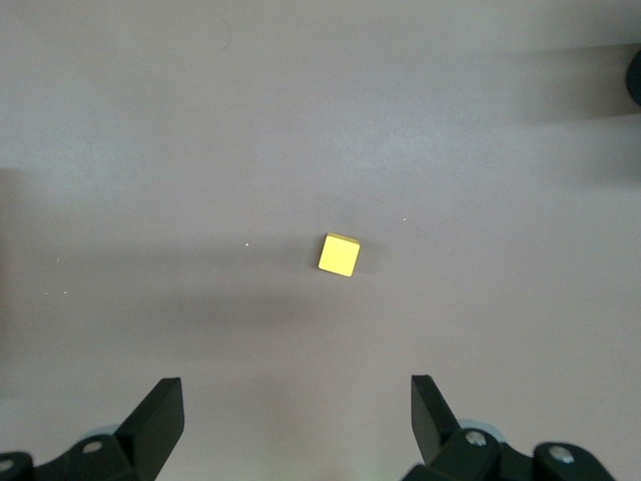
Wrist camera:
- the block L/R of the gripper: Right.
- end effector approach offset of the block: 15.5 inches.
